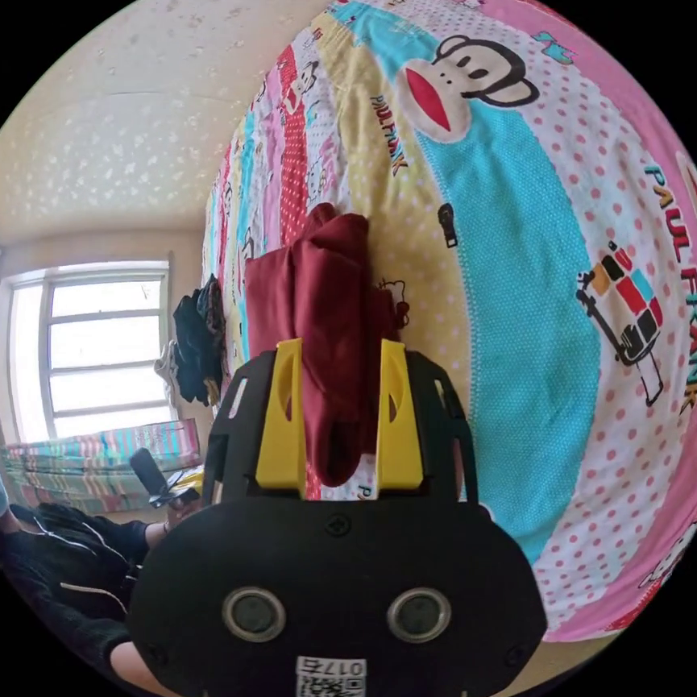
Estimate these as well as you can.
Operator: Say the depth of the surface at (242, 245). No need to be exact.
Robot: Close to 58 centimetres.
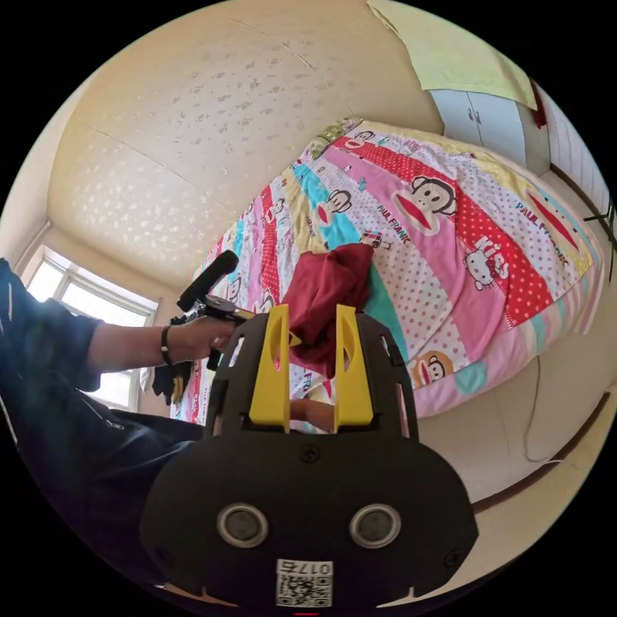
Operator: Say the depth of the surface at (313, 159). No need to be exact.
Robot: Close to 89 centimetres.
